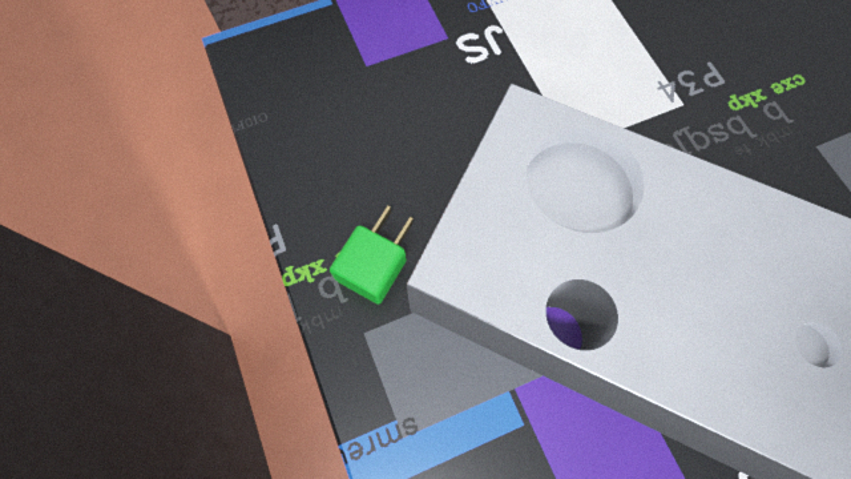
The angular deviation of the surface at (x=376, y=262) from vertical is 90 deg.
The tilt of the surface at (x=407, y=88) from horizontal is 0 deg.
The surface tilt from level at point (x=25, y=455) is 90 deg.
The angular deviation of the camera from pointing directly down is 20 deg.
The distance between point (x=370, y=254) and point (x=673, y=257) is 5 in.
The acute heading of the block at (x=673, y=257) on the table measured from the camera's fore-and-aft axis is 64 deg.
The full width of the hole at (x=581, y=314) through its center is 1 in.
